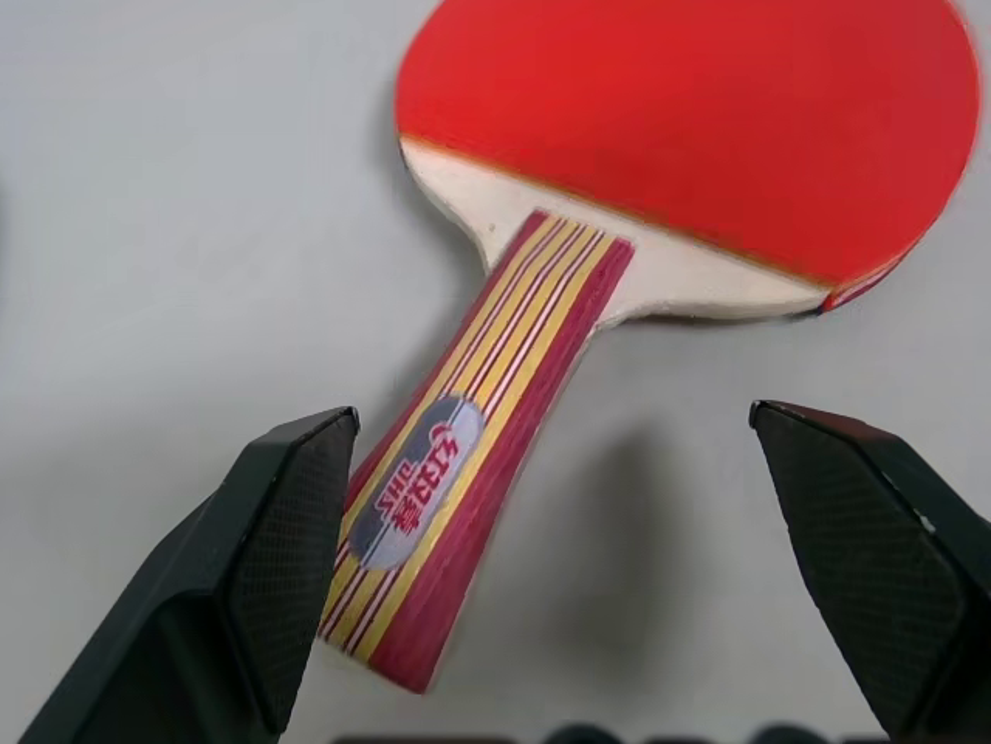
* **the striped wooden handle at pixel (428, 495) maximum length (inches):** 3.7
* **range to the striped wooden handle at pixel (428, 495) (inches):** 4.1
* **the striped wooden handle at pixel (428, 495)_width (inches):** 0.9
